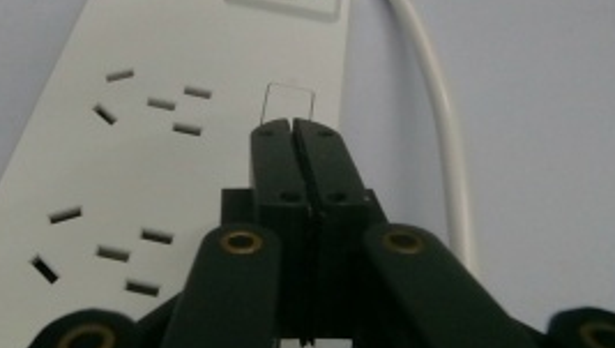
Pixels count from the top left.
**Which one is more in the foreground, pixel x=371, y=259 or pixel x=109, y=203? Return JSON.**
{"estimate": "pixel x=371, y=259"}

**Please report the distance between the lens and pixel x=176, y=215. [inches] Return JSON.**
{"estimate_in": 4.9}

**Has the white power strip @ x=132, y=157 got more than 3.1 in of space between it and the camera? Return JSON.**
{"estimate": true}

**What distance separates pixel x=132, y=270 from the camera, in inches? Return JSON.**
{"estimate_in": 4.6}

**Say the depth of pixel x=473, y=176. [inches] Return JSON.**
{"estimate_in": 7.0}

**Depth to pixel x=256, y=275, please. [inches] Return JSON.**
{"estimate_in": 2.6}

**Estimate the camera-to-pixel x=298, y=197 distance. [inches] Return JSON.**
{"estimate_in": 3.2}

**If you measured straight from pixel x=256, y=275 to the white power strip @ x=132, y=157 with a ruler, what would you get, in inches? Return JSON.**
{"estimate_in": 3.0}

